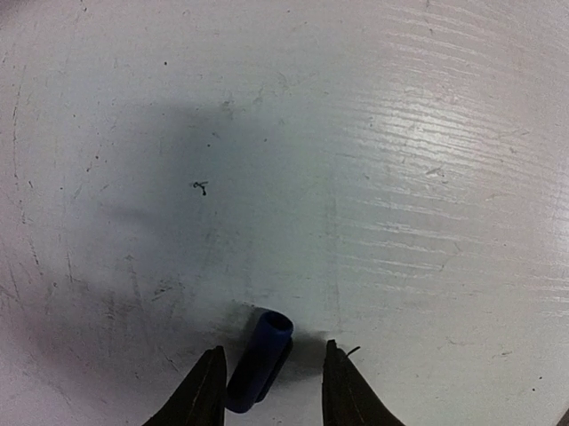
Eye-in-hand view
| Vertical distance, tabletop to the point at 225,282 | 0 millimetres. |
